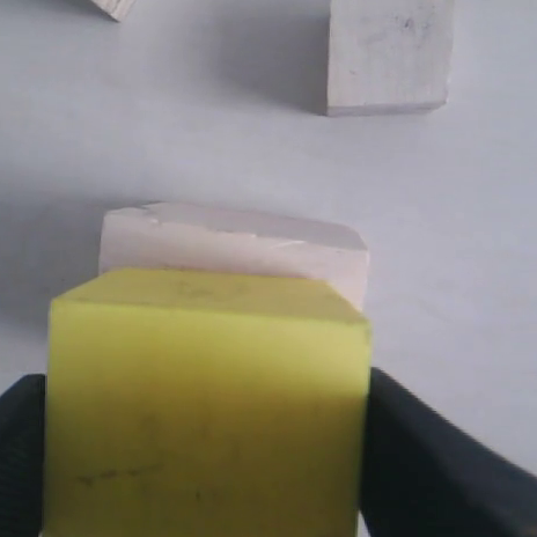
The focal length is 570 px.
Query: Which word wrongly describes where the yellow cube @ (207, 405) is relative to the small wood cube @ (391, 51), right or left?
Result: right
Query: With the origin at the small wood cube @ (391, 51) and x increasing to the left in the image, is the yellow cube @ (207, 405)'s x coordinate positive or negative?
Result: positive
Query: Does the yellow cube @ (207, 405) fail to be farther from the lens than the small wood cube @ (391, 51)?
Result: yes
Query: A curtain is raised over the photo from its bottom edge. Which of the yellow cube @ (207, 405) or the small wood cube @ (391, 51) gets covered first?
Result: the yellow cube
